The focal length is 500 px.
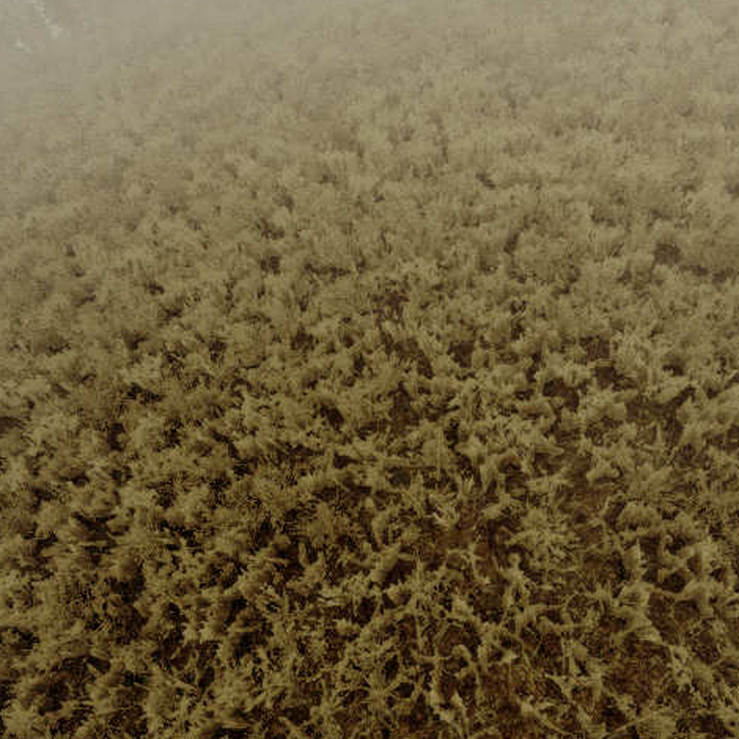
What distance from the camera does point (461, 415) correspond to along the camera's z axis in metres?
5.25

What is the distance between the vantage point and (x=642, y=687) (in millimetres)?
3810

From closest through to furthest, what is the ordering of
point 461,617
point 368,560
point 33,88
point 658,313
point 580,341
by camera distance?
1. point 461,617
2. point 368,560
3. point 658,313
4. point 580,341
5. point 33,88

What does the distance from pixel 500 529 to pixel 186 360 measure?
4.54 meters

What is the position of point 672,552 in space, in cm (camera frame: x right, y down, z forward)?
(258, 157, 431)

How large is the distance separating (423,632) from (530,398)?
103 inches

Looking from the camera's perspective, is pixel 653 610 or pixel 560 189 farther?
pixel 560 189

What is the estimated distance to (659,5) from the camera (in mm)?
8881

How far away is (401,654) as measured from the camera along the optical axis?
428 centimetres

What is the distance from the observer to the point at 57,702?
4636mm

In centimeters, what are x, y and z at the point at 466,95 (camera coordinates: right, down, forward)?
(166, -472, 881)

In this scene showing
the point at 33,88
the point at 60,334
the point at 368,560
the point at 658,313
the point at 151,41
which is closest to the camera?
the point at 368,560

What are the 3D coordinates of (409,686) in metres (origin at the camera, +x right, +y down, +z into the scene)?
(0.33, 2.63, 4.12)

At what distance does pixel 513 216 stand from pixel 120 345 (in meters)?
5.55

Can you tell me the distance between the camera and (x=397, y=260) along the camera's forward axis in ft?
21.2

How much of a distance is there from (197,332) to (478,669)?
531 cm

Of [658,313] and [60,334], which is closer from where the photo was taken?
[658,313]

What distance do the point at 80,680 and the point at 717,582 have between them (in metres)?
5.77

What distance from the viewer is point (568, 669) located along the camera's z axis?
3.98 meters

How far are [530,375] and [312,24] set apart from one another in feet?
35.8

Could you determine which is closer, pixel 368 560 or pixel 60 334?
pixel 368 560

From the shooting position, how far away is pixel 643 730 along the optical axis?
3522 mm

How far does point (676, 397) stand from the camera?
202 inches
